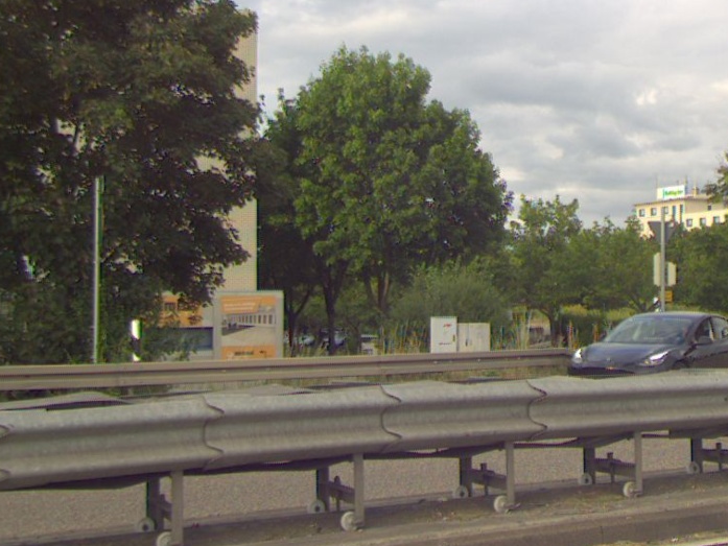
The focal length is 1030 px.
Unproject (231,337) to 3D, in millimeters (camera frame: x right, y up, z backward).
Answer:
(-4745, -2253, -38157)

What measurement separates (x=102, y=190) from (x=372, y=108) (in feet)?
83.4

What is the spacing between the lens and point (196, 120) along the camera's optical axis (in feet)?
55.5

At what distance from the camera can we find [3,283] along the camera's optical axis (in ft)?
57.1

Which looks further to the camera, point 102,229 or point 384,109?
point 384,109

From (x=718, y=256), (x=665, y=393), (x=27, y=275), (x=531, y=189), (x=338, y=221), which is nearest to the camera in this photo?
(x=665, y=393)

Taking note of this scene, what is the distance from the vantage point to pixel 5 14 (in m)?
15.7

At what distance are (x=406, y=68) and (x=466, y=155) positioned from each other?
4.22m

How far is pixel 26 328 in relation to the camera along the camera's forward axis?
16.0 meters

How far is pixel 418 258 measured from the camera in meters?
45.3

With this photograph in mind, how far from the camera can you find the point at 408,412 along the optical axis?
585 cm

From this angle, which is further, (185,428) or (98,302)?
(98,302)

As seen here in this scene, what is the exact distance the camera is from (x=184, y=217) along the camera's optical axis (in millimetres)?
18845

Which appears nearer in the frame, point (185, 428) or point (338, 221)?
point (185, 428)

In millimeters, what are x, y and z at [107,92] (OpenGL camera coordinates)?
(-3741, 2571, -15656)

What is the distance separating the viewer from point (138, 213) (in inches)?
690

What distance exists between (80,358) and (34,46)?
5002 mm

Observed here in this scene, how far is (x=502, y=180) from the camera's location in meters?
45.4

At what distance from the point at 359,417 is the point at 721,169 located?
53.0 meters

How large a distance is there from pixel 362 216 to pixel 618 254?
27512mm

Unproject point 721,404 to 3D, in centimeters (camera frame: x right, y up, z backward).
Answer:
(246, -88, -688)

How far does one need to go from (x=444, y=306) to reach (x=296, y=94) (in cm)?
1288

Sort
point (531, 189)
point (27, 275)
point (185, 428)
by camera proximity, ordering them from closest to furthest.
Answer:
1. point (185, 428)
2. point (27, 275)
3. point (531, 189)
